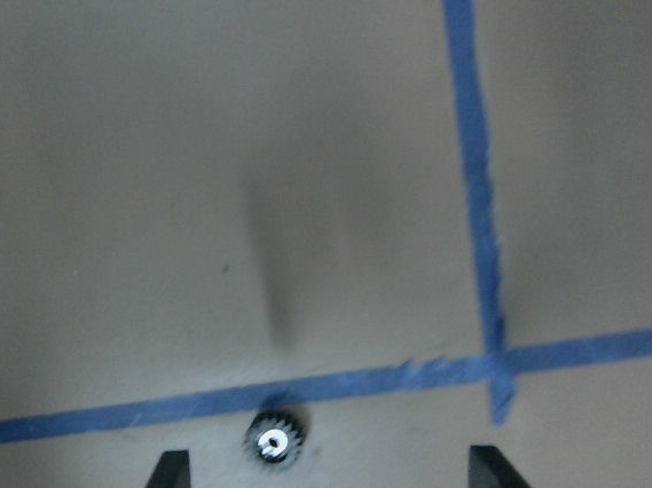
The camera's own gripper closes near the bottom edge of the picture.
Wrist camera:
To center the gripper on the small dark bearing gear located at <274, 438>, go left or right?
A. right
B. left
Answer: B. left
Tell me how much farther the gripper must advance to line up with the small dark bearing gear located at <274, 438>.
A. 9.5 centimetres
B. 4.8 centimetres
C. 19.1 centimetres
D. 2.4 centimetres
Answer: B. 4.8 centimetres
